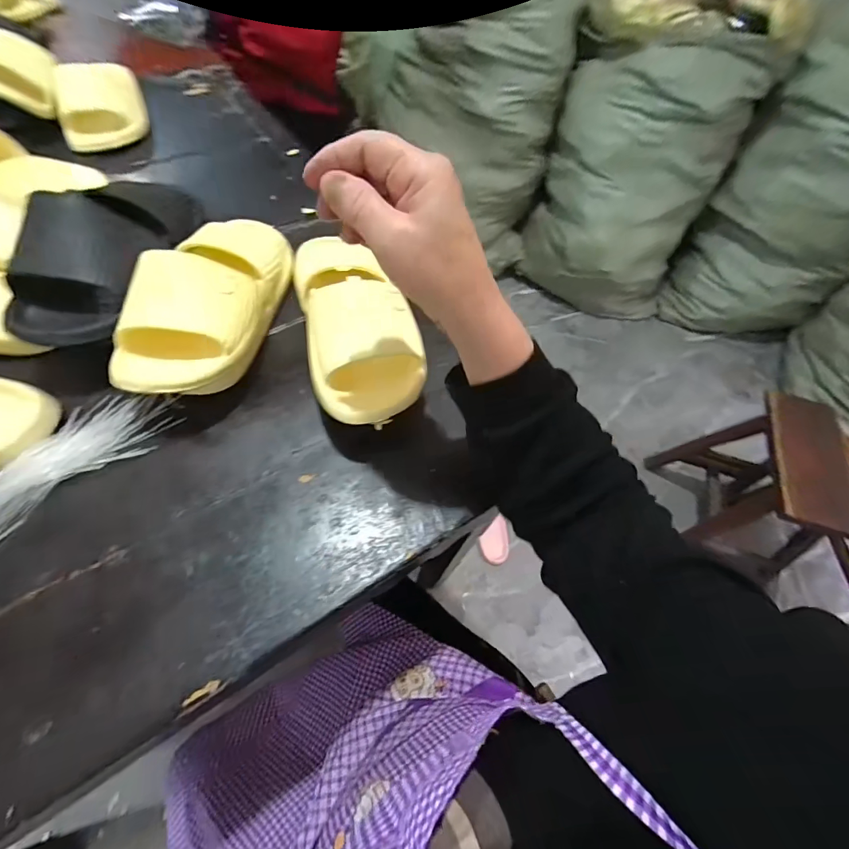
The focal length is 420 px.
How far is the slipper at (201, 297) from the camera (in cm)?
42.5
